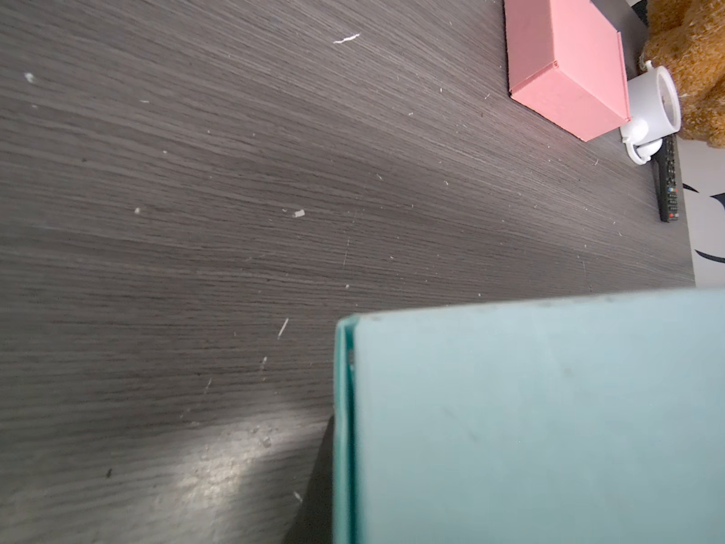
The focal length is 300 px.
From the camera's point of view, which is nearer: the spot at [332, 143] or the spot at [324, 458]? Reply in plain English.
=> Looking at the spot at [332, 143] and the spot at [324, 458], the camera sits closer to the spot at [324, 458].
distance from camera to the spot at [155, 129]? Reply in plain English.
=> The depth of the spot at [155, 129] is 13.0 centimeters.
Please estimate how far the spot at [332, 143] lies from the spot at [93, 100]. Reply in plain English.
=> The Euclidean distance from the spot at [332, 143] to the spot at [93, 100] measures 11.1 centimeters.
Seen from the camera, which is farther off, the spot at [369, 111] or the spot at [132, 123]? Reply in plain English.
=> Looking at the spot at [369, 111] and the spot at [132, 123], the one further back is the spot at [369, 111].
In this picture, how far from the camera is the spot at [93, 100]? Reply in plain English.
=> The spot at [93, 100] lies at roughly 11.9 centimeters from the camera.
